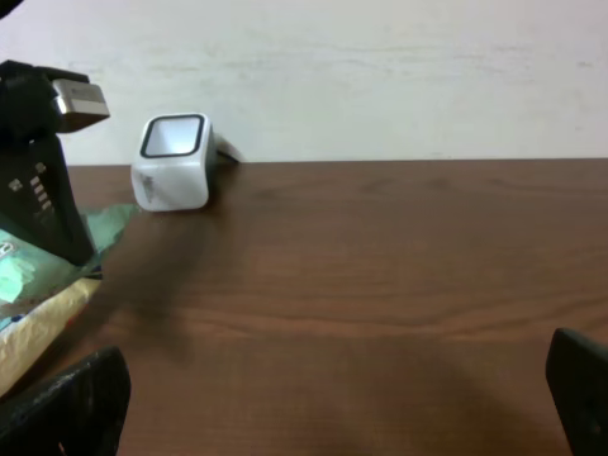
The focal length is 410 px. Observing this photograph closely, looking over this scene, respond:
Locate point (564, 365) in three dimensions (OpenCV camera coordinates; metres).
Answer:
(0.053, 0.028, 0.080)

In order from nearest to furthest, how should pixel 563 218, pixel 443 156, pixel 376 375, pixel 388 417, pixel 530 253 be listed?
pixel 388 417 → pixel 376 375 → pixel 530 253 → pixel 563 218 → pixel 443 156

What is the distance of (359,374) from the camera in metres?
0.286

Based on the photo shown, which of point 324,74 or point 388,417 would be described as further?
point 324,74

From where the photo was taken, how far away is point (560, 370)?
0.081 metres

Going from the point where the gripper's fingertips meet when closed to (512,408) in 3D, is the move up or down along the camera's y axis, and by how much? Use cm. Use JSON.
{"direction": "down", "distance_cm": 8.0}

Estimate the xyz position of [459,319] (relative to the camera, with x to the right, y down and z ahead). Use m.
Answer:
(0.124, 0.073, 0.321)

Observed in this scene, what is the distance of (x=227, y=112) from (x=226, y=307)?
32.6cm

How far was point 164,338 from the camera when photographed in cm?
33.2

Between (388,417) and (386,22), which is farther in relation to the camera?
(386,22)

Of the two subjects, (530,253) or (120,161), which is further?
(120,161)

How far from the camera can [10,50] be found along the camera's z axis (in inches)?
22.85

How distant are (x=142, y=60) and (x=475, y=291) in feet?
1.666

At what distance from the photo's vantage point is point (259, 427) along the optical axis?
0.851 ft

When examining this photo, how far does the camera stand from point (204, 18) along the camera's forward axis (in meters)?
0.522

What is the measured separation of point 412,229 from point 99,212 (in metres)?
0.295

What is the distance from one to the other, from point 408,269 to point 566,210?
215 mm

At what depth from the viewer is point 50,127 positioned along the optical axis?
0.246 metres

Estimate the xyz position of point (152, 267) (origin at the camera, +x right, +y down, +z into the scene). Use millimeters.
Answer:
(-149, 39, 415)

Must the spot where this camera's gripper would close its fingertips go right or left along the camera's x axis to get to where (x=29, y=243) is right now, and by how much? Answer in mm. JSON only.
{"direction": "left", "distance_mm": 154}

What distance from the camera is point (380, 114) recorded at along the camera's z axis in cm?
55.4

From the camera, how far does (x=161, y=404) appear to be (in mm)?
280

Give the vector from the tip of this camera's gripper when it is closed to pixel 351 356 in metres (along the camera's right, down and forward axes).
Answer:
(0.030, 0.060, 0.205)

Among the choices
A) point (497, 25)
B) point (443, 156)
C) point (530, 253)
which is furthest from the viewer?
point (443, 156)

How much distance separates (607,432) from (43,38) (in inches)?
27.62

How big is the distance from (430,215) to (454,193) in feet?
0.218

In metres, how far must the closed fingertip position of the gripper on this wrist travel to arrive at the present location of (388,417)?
0.189
